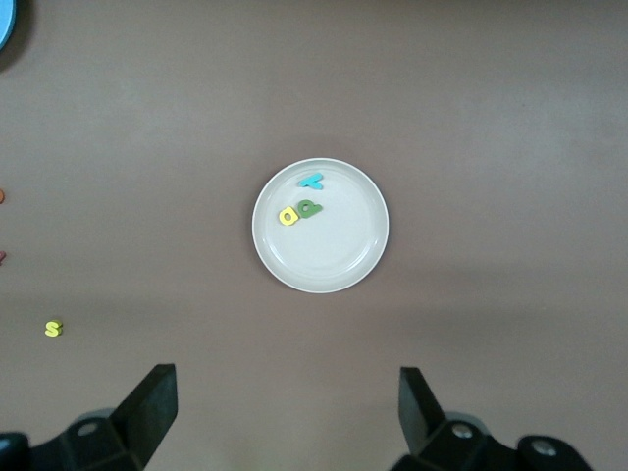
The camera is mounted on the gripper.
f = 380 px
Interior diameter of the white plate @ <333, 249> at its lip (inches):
7 inches
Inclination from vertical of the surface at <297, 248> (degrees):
88 degrees
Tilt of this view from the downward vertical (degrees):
9 degrees
